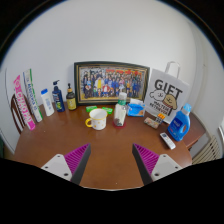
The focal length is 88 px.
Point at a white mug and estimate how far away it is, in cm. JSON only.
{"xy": [97, 119], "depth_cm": 42.8}
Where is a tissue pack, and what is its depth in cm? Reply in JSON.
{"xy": [134, 106], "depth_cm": 58.8}
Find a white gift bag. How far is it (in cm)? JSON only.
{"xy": [166, 94], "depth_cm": 50.7}
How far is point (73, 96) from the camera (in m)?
0.562
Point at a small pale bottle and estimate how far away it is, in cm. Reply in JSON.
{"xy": [120, 113], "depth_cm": 46.0}
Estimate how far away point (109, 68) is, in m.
0.600
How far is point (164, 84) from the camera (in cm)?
49.4
